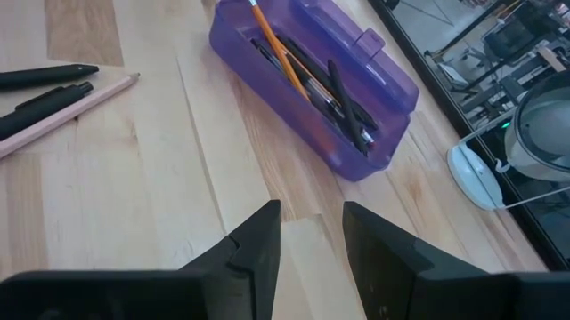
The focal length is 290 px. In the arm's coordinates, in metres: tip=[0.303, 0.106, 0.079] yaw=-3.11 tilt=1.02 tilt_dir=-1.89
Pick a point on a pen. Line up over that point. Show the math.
Pen: at (22, 79)
Going straight down, the gripper lands at: (223, 265)
Gap right in the image ≈ -0.140 m
Gap up in the image ≈ 0.092 m
Image right, in the arm's axes = (cos(yaw), sin(yaw)) = (cos(-3.11), sin(-3.11)) = (-1.000, -0.032)
Image up, in the arm's axes = (-sin(yaw), cos(yaw)) = (0.032, -1.000)
Move = gap right × image right + gap up × image up = -0.140 × (-1.000, -0.032) + 0.092 × (0.032, -1.000) = (0.143, -0.088) m
New position = tip + move = (0.303, 0.106) + (0.143, -0.088) = (0.446, 0.018) m
Distance to move = √(0.143² + (-0.088)²) = 0.168 m
Lined up before moving (within 0.02 m)? 0.168 ≥ 0.02, so no
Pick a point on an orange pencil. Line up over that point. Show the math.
Orange pencil: at (258, 13)
Going straight down, the gripper lands at: (223, 265)
Gap right in the image ≈ -0.005 m, ignoring height (the point only appears right of the landing spot because of the viewpoint)
Gap up in the image ≈ 0.228 m
Image right, in the arm's axes = (cos(yaw), sin(yaw)) = (cos(-3.11), sin(-3.11)) = (-1.000, -0.032)
Image up, in the arm's axes = (-sin(yaw), cos(yaw)) = (0.032, -1.000)
Move = gap right × image right + gap up × image up = -0.005 × (-1.000, -0.032) + 0.228 × (0.032, -1.000) = (0.012, -0.228) m
New position = tip + move = (0.303, 0.106) + (0.012, -0.228) = (0.315, -0.122) m
Distance to move = √(0.012² + (-0.228)²) = 0.228 m
Lined up before moving (within 0.02 m)? 0.228 ≥ 0.02, so no
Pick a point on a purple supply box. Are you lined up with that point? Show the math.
Purple supply box: at (312, 21)
Going straight down, the gripper lands at: (223, 265)
Gap right in the image ≈ 0.068 m
Gap up in the image ≈ 0.290 m
Image right, in the arm's axes = (cos(yaw), sin(yaw)) = (cos(-3.11), sin(-3.11)) = (-1.000, -0.032)
Image up, in the arm's axes = (-sin(yaw), cos(yaw)) = (0.032, -1.000)
Move = gap right × image right + gap up × image up = 0.068 × (-1.000, -0.032) + 0.290 × (0.032, -1.000) = (-0.059, -0.292) m
New position = tip + move = (0.303, 0.106) + (-0.059, -0.292) = (0.244, -0.186) m
Distance to move = √((-0.059)² + (-0.292)²) = 0.298 m
Lined up (within 0.02 m)? 0.298 ≥ 0.02, so no
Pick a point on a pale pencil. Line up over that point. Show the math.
Pale pencil: at (48, 124)
Going straight down, the gripper lands at: (223, 265)
Gap right in the image ≈ -0.117 m
Gap up in the image ≈ 0.067 m
Image right, in the arm's axes = (cos(yaw), sin(yaw)) = (cos(-3.11), sin(-3.11)) = (-1.000, -0.032)
Image up, in the arm's axes = (-sin(yaw), cos(yaw)) = (0.032, -1.000)
Move = gap right × image right + gap up × image up = -0.117 × (-1.000, -0.032) + 0.067 × (0.032, -1.000) = (0.119, -0.063) m
New position = tip + move = (0.303, 0.106) + (0.119, -0.063) = (0.422, 0.043) m
Distance to move = √(0.119² + (-0.063)²) = 0.135 m
Lined up before moving (within 0.02 m)? 0.135 ≥ 0.02, so no
